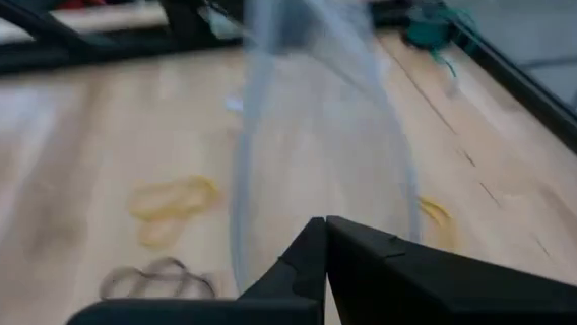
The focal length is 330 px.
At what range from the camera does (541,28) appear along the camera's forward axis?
2.01 m

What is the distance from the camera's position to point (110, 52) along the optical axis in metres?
0.44

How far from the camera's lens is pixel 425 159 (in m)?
0.31

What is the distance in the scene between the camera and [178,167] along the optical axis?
316 mm

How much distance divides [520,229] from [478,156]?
0.263 feet

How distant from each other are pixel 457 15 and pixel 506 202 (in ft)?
0.94

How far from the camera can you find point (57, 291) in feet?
0.77

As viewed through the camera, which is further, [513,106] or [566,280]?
[513,106]

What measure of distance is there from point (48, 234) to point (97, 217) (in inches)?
1.51

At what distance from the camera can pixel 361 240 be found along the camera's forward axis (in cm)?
7.7

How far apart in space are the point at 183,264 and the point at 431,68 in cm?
37.0

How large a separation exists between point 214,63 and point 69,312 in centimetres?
32.6

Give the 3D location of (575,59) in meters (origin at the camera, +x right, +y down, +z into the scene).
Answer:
(1.562, -0.561, 1.766)

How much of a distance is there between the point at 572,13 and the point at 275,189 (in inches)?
110.65

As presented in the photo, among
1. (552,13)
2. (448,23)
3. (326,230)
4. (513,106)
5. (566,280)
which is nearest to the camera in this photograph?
(326,230)

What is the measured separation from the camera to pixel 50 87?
0.41 meters

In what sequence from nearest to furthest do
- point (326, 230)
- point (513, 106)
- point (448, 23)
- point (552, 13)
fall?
point (326, 230)
point (513, 106)
point (448, 23)
point (552, 13)

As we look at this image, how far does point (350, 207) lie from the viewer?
0.28 m

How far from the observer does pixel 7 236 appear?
269 mm

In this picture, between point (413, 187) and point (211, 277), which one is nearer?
point (211, 277)

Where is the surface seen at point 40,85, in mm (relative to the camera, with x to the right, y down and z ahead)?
(-315, -97, 419)

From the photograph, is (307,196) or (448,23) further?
(448,23)

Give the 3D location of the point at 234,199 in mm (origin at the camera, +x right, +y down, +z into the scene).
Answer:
(-47, 33, 287)
